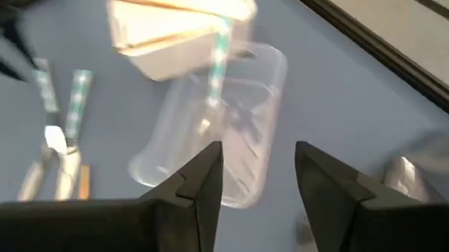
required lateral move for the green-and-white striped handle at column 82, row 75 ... left
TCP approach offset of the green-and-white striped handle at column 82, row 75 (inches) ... 12
